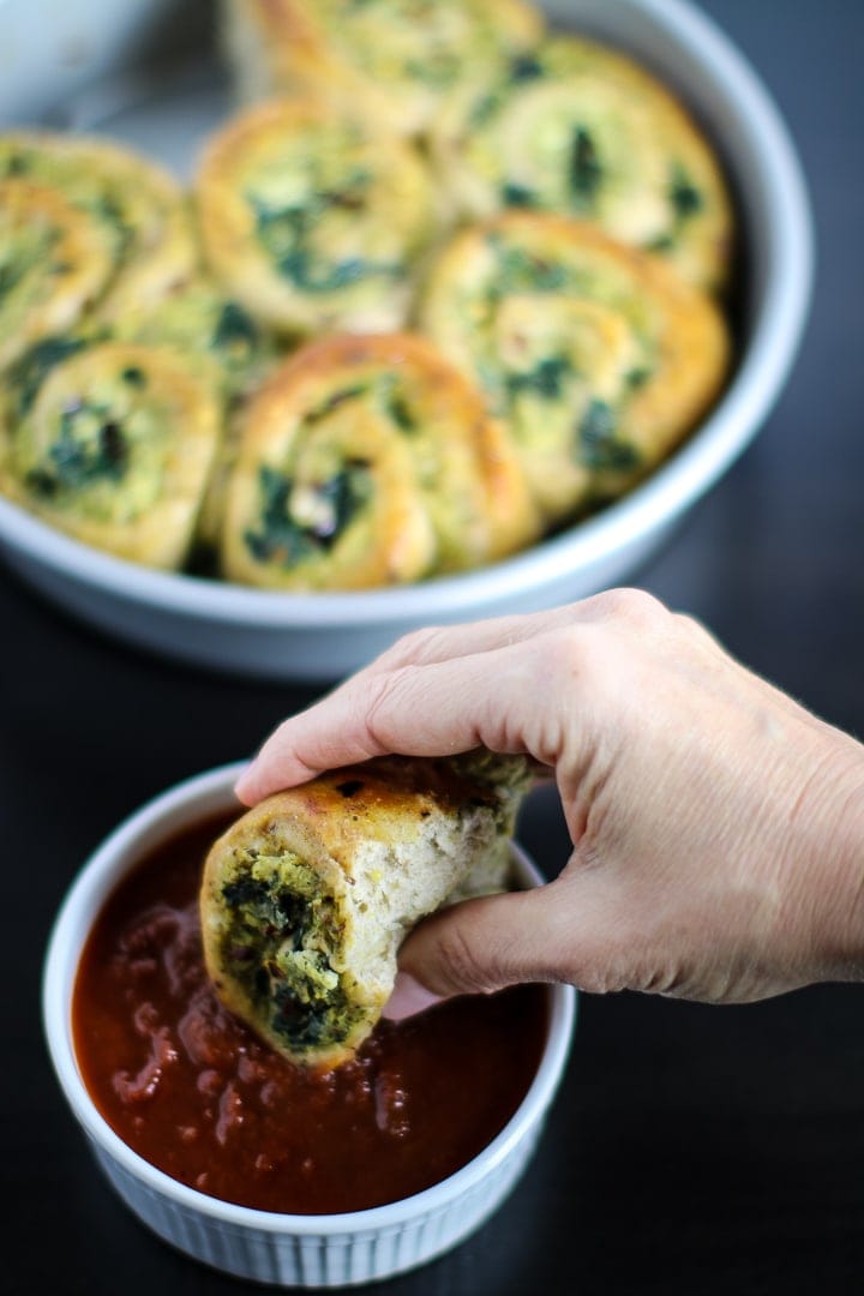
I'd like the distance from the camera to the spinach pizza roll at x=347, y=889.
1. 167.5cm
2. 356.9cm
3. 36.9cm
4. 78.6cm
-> 3
